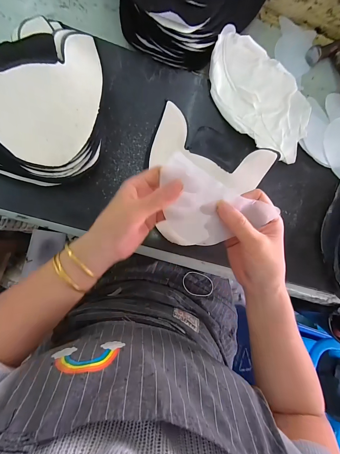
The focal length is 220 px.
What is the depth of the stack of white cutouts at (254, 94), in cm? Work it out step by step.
Edges: (211, 55), (303, 136)
Actual size ≈ 20.7 cm
Size in pixels = √((303 - 211)² + (136 - 55)²) = 123 px
Distance from the camera = focal length × actual size / size in pixels = 220 × 20.7 / 123 = 37.0 cm
